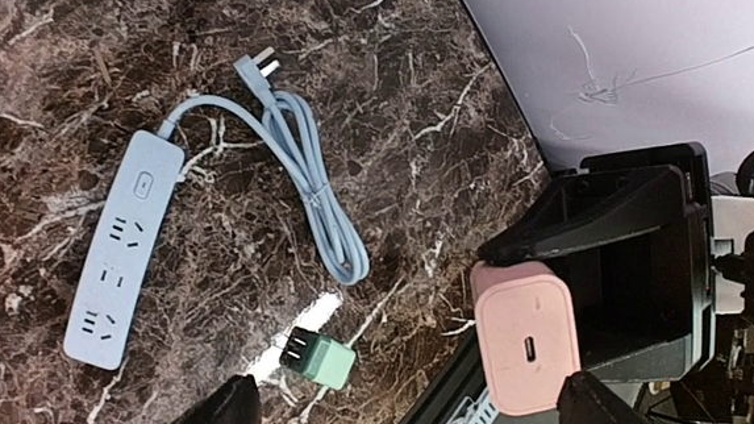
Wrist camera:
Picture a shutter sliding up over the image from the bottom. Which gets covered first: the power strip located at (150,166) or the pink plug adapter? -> the pink plug adapter
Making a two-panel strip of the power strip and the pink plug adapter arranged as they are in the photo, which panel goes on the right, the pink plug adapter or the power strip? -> the pink plug adapter
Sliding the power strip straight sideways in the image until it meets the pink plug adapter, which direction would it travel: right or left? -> right
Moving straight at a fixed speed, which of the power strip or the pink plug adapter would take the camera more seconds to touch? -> the power strip
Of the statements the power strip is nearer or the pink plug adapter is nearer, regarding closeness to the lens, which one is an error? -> the power strip is nearer
